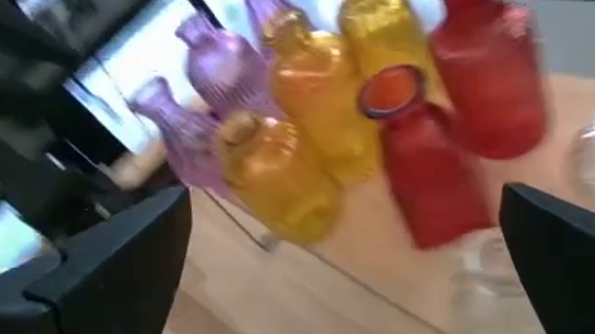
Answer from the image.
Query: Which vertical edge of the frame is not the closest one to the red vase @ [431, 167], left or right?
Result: left
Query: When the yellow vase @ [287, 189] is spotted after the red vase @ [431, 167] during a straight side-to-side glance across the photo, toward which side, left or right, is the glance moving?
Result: left
